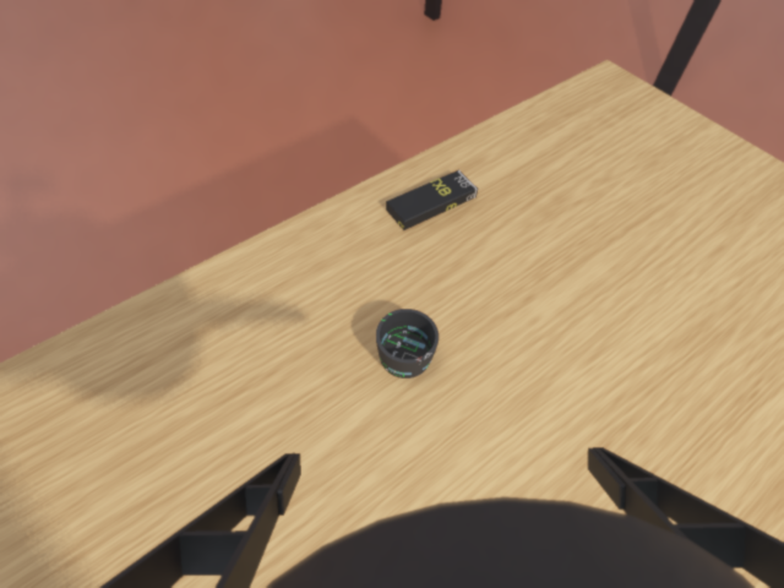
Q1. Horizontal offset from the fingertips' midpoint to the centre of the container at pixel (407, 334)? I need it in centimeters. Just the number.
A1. 13

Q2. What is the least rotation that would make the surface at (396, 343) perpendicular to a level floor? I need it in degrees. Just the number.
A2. 89

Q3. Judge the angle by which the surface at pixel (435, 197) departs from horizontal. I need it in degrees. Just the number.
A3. 0

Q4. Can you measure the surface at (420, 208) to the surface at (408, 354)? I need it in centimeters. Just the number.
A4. 13

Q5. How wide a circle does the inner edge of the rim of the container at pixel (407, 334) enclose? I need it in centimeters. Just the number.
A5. 4

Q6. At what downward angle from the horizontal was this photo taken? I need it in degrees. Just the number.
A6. 55

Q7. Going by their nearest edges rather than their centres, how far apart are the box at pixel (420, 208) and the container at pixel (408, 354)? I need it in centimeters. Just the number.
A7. 10

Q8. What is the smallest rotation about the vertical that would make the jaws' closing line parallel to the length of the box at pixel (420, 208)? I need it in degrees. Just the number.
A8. 32

